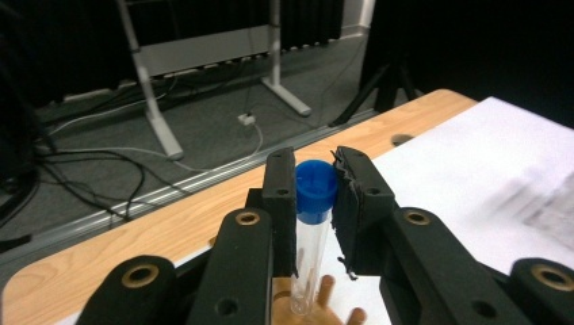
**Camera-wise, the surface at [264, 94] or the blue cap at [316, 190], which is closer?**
The blue cap at [316, 190].

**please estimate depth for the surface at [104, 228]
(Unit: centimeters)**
108.1 cm.

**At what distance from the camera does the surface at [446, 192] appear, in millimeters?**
385 mm.

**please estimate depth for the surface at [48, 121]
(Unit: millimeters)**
1588 mm.

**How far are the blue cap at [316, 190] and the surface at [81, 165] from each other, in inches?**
61.2 in.

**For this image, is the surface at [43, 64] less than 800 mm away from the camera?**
No.

